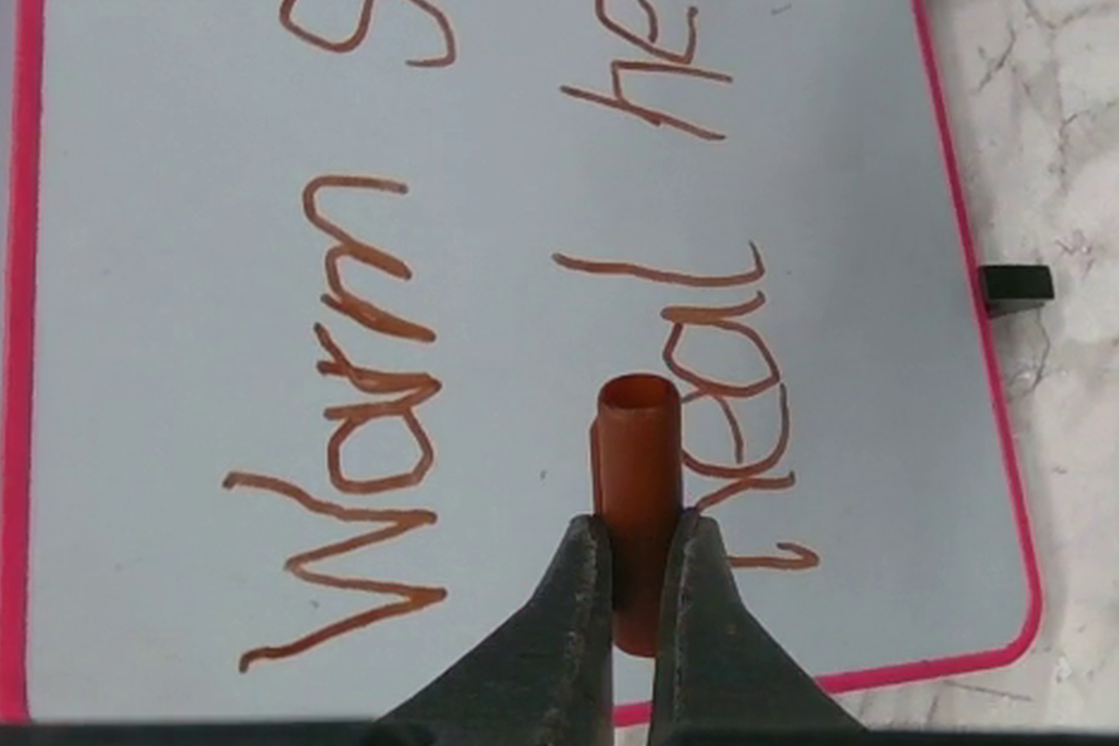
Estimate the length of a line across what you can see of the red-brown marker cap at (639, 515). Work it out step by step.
Physical size: about 1.1 cm
Edges: (596, 515), (677, 515)
Size in the image = 677 - 596 = 81 px
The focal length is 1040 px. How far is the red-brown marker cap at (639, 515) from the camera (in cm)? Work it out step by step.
Depth = focal length * physical size / size in the image = 1040 * 1.1 / 81 = 14.1 cm
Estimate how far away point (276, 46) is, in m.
0.276
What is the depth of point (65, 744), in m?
0.034
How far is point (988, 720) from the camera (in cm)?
36.4
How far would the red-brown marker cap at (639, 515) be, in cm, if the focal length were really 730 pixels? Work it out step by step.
Depth = focal length * physical size / size in the image = 730 * 1.1 / 81 = 9.9 cm
